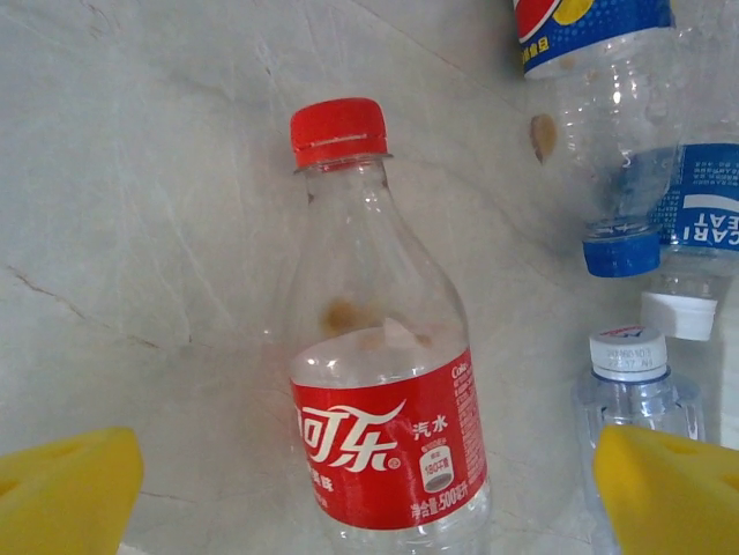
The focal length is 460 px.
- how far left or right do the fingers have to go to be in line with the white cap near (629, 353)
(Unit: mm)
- Right: 120 millimetres.
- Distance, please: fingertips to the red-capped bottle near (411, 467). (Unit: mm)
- 46 millimetres.
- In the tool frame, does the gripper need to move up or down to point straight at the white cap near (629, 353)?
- Down.
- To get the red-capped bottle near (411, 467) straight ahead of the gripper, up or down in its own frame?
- Down.
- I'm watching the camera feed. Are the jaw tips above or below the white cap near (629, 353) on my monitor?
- Below.
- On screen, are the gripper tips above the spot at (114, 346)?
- No.
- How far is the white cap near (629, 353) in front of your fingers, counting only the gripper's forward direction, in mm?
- 100 millimetres.
